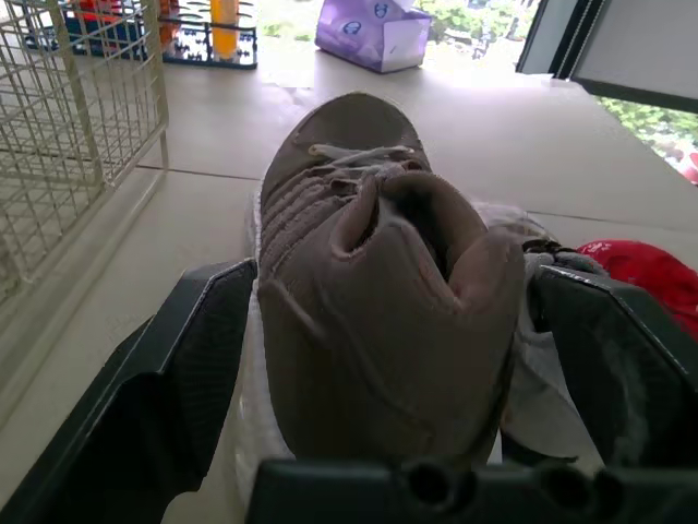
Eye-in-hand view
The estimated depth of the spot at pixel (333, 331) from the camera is 8 cm.
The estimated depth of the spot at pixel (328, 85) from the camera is 50 cm.
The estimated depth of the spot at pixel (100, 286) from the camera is 21 cm.
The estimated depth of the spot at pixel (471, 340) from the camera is 7 cm.
